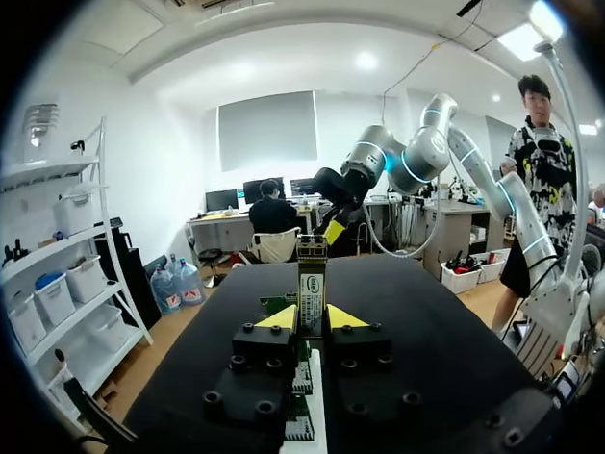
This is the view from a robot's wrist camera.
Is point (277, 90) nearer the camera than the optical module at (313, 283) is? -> No.
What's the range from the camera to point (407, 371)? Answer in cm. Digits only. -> 23.5
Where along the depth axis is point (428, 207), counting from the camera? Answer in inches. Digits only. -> 70.9
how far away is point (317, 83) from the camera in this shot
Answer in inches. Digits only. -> 103.9
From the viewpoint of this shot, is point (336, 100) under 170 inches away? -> Yes.
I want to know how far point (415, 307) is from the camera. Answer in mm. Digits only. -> 401
